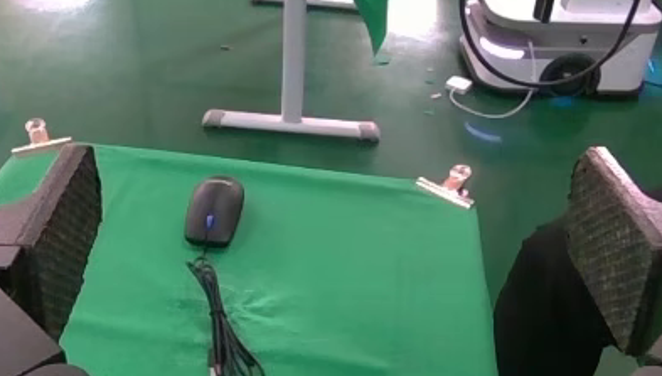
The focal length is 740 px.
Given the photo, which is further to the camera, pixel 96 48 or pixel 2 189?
pixel 96 48

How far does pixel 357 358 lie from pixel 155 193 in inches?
12.49

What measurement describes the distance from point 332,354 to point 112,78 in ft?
6.783

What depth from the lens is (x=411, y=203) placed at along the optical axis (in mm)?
875

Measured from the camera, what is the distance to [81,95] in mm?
2437

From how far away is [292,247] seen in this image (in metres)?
0.798

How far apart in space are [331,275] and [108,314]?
8.88 inches

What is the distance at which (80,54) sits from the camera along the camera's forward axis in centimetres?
266.3

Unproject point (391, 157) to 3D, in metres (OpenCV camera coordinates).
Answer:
(0.172, -0.091, 2.152)

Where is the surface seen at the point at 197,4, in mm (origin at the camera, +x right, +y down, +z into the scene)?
(-574, -789, 3072)

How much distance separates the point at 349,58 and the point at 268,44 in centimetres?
36.9

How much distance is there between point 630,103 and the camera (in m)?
2.523

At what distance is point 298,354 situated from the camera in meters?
0.686

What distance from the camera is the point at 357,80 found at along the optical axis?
2.501m

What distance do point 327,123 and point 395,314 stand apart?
148.0 cm

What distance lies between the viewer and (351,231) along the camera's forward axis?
0.827 metres

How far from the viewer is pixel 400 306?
0.745 m

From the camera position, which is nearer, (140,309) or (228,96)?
(140,309)

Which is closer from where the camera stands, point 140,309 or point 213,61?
point 140,309

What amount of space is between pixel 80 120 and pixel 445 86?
121.9 centimetres

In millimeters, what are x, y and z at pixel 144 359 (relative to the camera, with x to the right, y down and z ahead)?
(-170, 155, 666)
